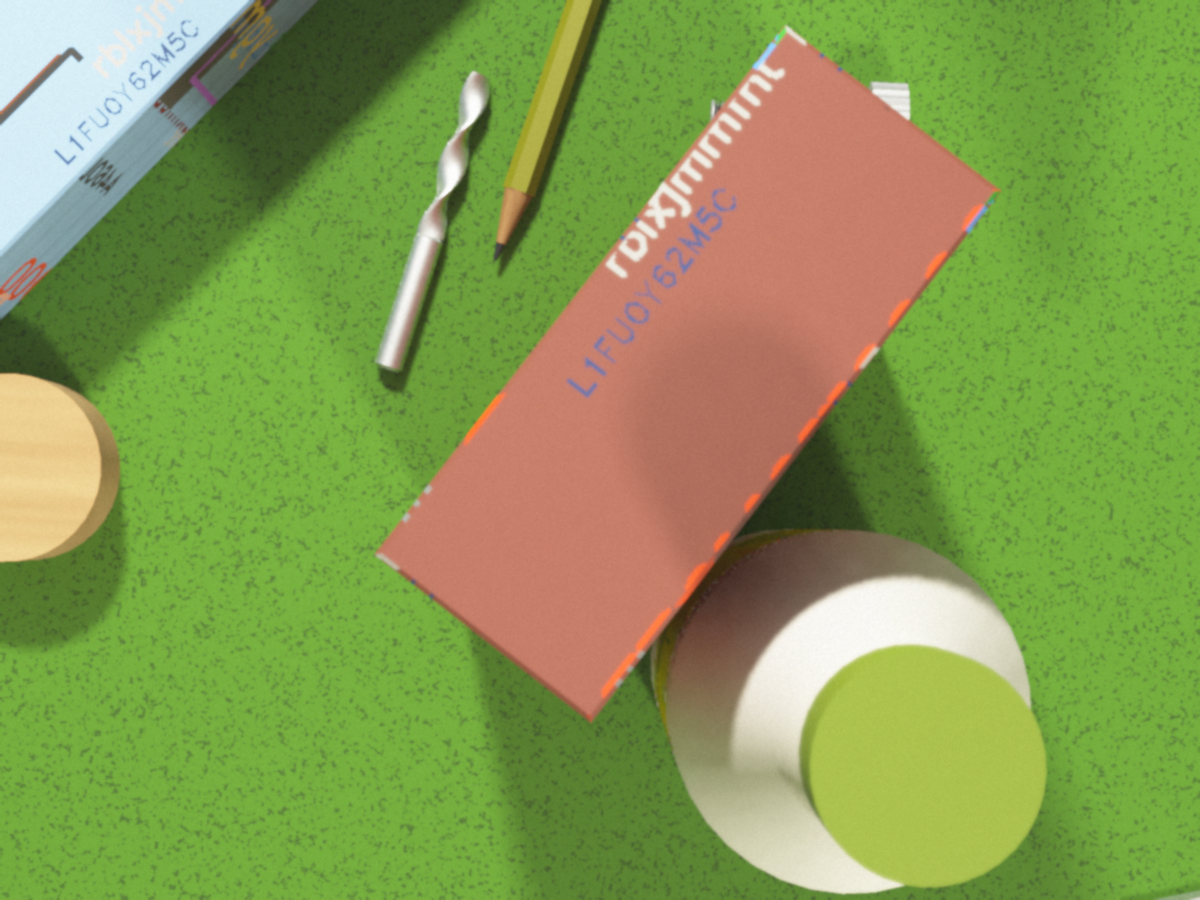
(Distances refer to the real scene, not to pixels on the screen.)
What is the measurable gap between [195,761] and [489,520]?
0.667ft

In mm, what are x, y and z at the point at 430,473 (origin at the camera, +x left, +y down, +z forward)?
(38, 5, 534)

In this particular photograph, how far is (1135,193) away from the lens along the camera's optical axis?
536 millimetres

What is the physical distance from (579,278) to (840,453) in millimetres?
71

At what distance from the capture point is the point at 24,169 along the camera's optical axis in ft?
1.62

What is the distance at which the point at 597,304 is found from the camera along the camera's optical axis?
1.157ft

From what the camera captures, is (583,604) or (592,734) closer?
(583,604)

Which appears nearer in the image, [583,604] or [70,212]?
[583,604]

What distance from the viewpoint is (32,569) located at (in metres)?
0.53

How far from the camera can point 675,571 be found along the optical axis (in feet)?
1.15

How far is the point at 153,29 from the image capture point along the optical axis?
1.629 ft

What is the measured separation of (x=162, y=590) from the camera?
1.748ft

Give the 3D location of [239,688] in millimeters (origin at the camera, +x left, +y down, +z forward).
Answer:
(81, 53, 532)

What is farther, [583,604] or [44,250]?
[44,250]

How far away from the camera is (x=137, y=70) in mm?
496

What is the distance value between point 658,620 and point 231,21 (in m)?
0.20

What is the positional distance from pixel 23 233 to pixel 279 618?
0.337ft
